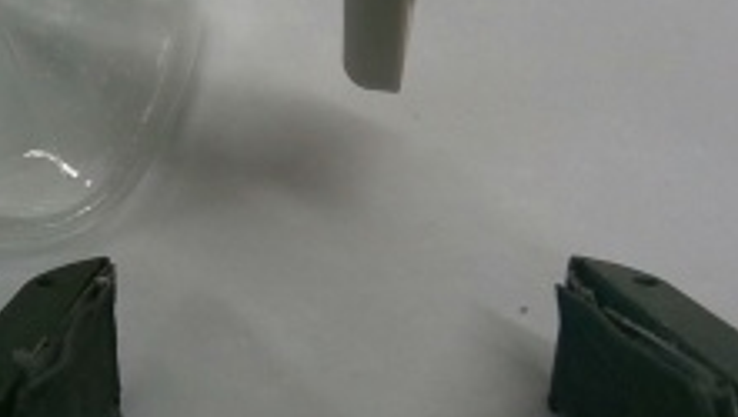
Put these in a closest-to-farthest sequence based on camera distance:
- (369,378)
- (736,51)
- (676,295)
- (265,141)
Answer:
(676,295) → (369,378) → (265,141) → (736,51)

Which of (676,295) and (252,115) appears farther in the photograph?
(252,115)

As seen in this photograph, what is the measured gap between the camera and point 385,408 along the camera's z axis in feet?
0.344

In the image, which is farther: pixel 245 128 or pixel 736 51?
pixel 736 51

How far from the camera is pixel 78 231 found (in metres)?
0.117

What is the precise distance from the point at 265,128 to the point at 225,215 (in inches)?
0.80

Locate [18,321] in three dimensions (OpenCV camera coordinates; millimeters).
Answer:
(-36, 12, 71)

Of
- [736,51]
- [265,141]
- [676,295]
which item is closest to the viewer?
[676,295]

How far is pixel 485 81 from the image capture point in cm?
14.5

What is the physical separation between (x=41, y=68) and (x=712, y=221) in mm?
125

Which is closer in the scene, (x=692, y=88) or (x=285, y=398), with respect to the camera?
(x=285, y=398)

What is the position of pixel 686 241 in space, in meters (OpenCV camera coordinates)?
(0.052, 0.006, 0.128)

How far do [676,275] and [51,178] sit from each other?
106mm

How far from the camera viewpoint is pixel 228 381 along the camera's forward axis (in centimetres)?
10.4

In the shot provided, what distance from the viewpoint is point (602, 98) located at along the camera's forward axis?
0.145 m

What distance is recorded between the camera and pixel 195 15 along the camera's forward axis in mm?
149

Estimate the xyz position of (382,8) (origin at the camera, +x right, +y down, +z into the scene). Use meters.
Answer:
(0.001, -0.026, 0.097)

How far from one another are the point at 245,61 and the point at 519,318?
0.071 meters

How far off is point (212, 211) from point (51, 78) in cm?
4.5

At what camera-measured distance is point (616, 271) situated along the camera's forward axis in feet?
0.300

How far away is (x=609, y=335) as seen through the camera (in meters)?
0.082

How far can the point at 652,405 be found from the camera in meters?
0.074

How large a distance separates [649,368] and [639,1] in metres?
0.108
